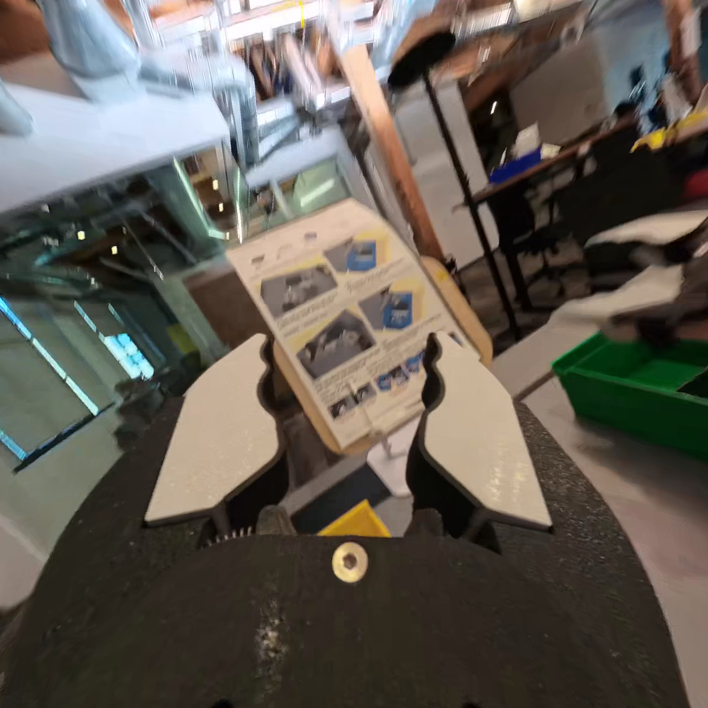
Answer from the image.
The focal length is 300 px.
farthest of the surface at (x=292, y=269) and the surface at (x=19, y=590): The surface at (x=19, y=590).
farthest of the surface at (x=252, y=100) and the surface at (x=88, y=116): The surface at (x=252, y=100).
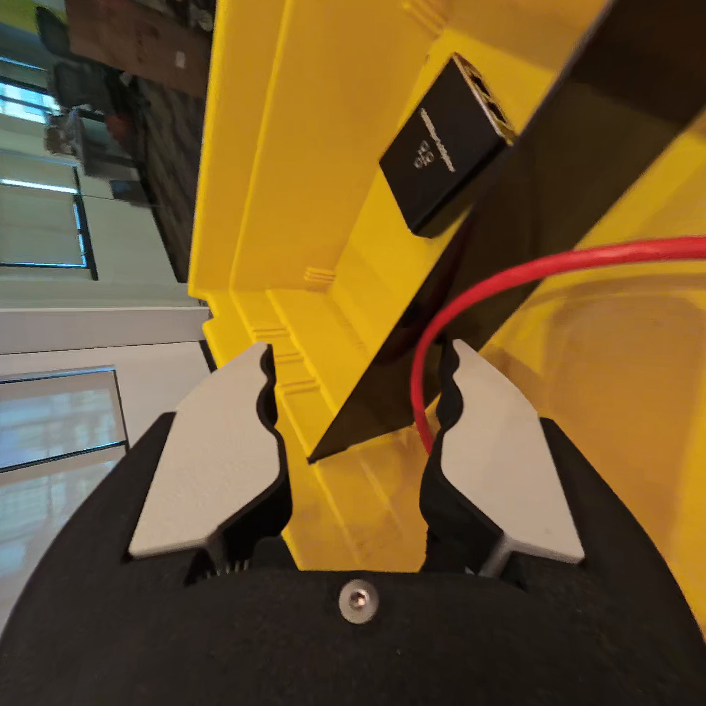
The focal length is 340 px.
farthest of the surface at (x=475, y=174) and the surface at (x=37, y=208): The surface at (x=37, y=208).
